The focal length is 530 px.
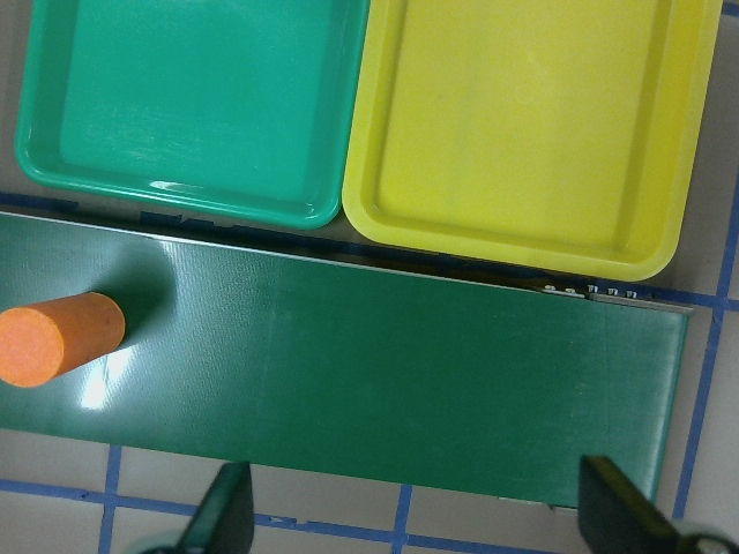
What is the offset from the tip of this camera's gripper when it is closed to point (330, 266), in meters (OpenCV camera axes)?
(-0.043, -0.065, 0.214)

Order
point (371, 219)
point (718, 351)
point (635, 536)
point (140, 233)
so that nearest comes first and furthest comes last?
point (635, 536) < point (140, 233) < point (371, 219) < point (718, 351)

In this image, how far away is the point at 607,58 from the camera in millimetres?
430

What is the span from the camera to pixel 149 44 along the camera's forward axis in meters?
0.421

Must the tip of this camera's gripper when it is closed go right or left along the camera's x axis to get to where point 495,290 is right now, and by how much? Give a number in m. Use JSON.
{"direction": "right", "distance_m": 0.074}

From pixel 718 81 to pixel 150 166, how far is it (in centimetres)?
46.7

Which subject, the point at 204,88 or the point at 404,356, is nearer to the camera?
the point at 404,356

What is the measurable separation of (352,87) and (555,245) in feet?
0.667

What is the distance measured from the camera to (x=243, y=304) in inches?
14.77

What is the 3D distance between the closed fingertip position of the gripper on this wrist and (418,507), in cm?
32.6

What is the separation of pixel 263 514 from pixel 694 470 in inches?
14.61

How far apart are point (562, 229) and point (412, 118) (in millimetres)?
153

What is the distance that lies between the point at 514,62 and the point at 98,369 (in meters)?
0.392

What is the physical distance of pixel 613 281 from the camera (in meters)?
0.440

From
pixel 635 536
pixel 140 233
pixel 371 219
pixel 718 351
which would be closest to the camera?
pixel 635 536

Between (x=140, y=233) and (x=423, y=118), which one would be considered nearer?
(x=140, y=233)

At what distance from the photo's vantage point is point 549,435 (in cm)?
38.6

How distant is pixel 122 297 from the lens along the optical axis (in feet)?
1.223

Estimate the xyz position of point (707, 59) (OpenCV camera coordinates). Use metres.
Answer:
(0.251, -0.163, 0.403)

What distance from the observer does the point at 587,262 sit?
0.415 meters

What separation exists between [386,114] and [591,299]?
21.1 cm

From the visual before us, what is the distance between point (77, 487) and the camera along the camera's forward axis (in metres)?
0.447

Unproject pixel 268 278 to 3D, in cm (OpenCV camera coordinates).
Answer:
(-7.5, 0.4, 37.4)

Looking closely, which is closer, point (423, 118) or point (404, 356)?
point (404, 356)

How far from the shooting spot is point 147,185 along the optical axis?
41.8cm

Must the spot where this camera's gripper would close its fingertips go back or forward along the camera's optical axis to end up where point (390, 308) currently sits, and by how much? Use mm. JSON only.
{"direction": "forward", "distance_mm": 217}

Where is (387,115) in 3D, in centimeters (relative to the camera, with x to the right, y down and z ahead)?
(0.9, -12.6, 42.8)
